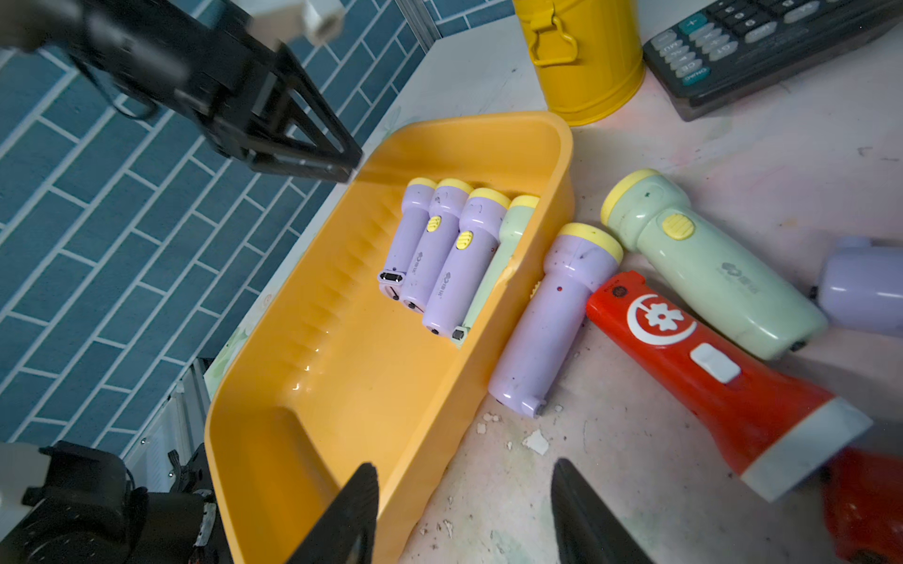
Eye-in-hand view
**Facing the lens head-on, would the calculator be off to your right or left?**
Left.

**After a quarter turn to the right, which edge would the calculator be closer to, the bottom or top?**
Bottom.

